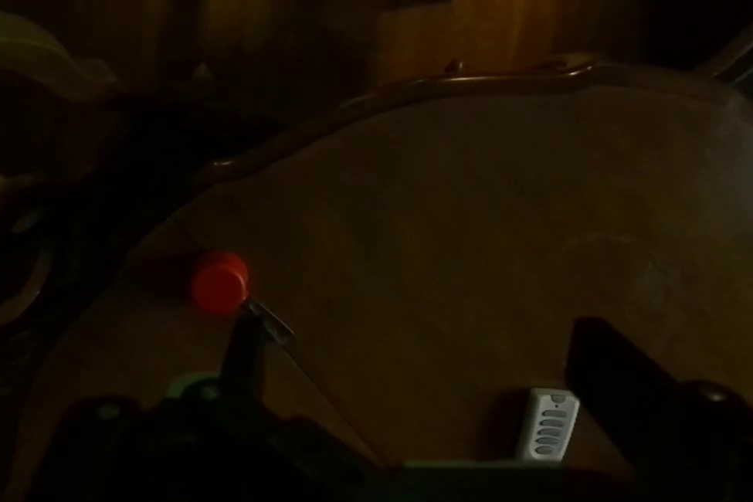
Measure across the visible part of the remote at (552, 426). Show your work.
Real size ~ 5.0 cm
Endpoints: (525, 420), (571, 431)
Size in the image = sqrt((571 - 525)**2 + (431 - 420)**2) = 47 px
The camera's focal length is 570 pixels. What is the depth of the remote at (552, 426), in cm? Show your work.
Depth = focal length * real size / size in the image = 570 * 5.0 / 47 = 60.6 cm
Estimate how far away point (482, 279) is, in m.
0.559
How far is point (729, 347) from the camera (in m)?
0.588
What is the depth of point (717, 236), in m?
0.544
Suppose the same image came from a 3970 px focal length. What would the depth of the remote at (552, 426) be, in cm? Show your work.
Depth = focal length * real size / size in the image = 3970 * 5.0 / 47 = 422.3 cm
